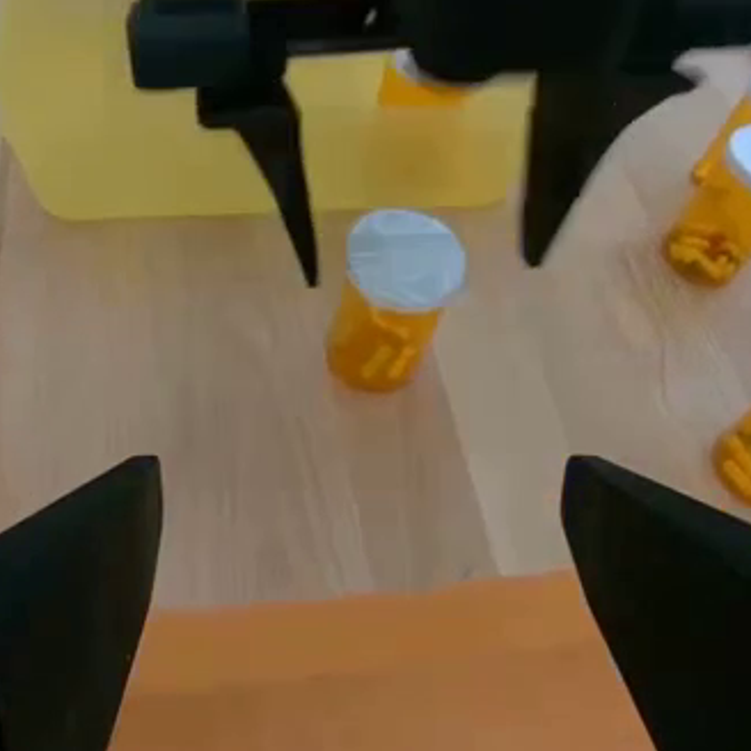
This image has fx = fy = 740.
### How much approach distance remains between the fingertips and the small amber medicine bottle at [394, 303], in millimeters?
151 mm

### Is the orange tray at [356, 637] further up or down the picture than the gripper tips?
down

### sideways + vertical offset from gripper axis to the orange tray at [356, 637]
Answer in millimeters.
12 mm to the right / 122 mm down

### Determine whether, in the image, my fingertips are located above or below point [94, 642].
above

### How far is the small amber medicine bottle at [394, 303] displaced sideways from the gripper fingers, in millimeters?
25 mm to the right

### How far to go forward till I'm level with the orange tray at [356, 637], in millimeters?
107 mm

